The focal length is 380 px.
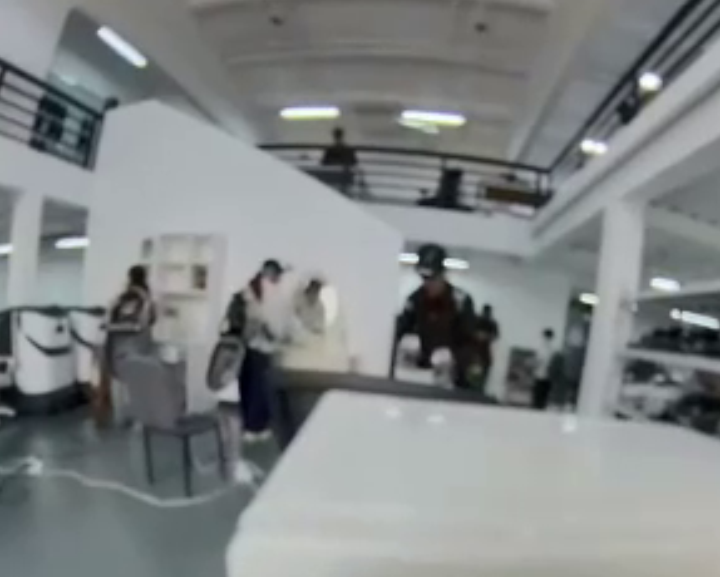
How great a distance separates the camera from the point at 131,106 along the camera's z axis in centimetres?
422.3

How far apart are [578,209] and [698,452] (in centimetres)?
398.2

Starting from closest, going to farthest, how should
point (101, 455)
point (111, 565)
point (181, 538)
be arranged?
point (111, 565), point (181, 538), point (101, 455)

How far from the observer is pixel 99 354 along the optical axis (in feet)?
11.270

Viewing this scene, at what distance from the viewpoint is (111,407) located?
3287 mm

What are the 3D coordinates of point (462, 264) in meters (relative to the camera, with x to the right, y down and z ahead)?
(1.407, -0.366, 5.240)

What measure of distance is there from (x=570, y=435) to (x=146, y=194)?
4.629 metres

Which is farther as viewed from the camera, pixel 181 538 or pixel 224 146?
pixel 224 146

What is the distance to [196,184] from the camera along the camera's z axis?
3.975m

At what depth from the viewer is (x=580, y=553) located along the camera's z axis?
0.321ft

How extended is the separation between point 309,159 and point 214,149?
1.676 m

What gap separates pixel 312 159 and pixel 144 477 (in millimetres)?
4553

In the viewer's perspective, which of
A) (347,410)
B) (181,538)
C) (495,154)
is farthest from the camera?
(495,154)

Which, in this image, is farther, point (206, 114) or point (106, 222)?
point (206, 114)

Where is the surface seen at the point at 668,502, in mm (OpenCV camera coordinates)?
(155, 97, 130)

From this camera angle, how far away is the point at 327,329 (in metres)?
3.634

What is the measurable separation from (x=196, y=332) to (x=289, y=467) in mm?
3978

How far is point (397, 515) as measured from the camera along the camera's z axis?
119 millimetres

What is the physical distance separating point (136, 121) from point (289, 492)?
518.8 cm

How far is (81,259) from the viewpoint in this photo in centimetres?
419.8

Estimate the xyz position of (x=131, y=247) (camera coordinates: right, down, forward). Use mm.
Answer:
(-2433, -549, 3936)

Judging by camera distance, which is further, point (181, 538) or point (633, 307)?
point (633, 307)

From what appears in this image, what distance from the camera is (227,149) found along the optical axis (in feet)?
13.180
